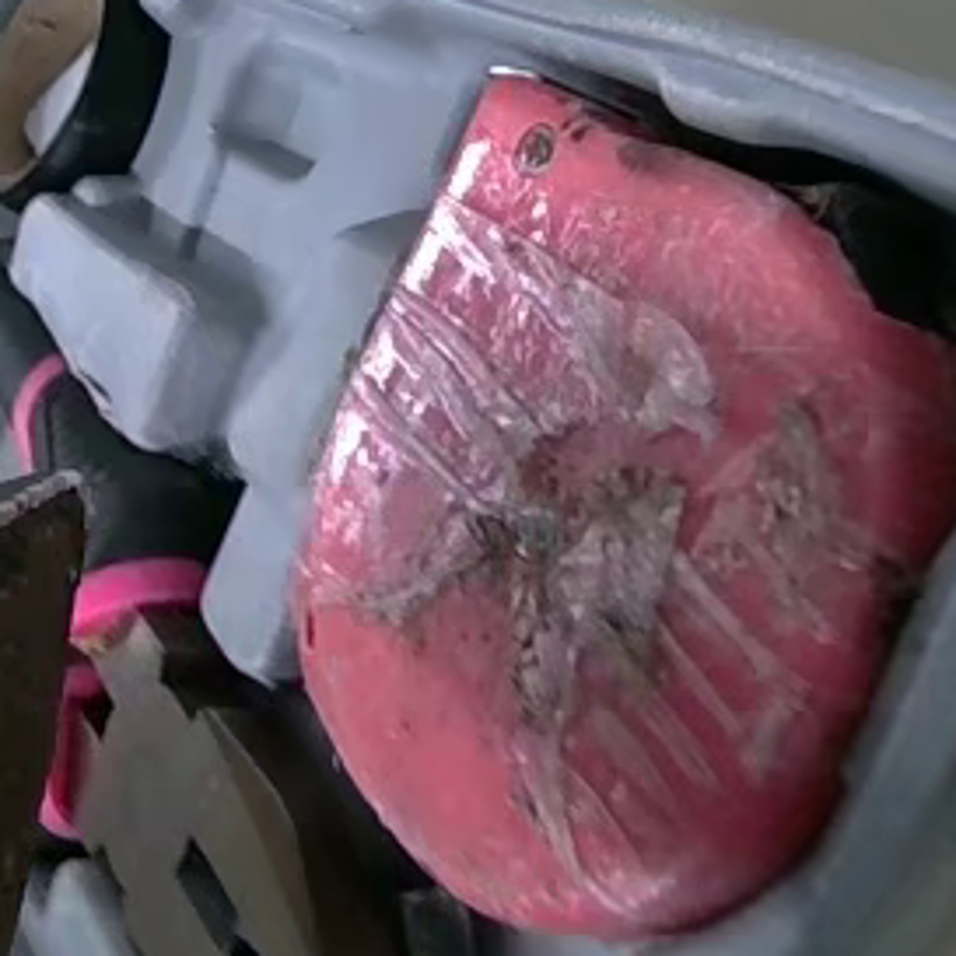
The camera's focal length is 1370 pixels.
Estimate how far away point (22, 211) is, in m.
0.181
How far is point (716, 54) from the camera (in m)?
0.094
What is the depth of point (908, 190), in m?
0.087
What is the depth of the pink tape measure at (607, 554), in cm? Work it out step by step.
Real span ≈ 5.4 cm
Edge pixels: (452, 887), (777, 189)
Span in pixels = √((777 − 452)² + (887 − 189)²) = 770 px
Distance = focal length × real span / span in pixels = 1370 × 5.4 / 770 = 9.6 cm
